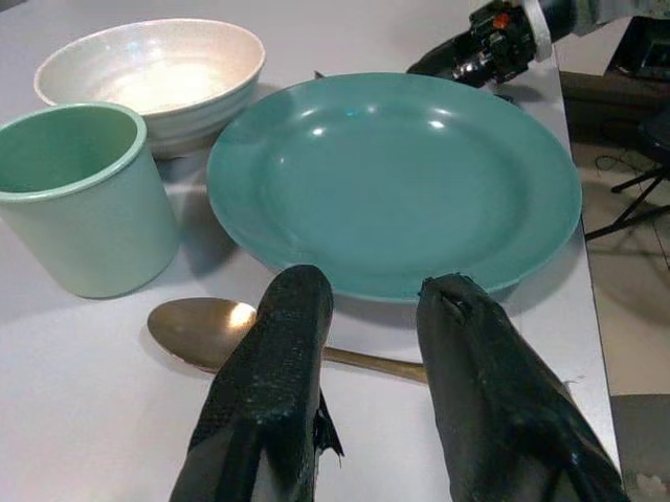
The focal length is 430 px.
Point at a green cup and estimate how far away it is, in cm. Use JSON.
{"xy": [85, 201], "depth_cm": 19.7}
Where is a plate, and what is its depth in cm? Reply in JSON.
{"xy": [387, 180], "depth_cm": 30.2}
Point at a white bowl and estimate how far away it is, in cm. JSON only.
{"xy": [184, 73], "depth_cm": 36.6}
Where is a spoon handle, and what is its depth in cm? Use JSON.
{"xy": [401, 368], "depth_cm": 21.4}
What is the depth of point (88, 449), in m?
0.193
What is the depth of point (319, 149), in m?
0.324
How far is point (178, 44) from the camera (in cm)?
36.3
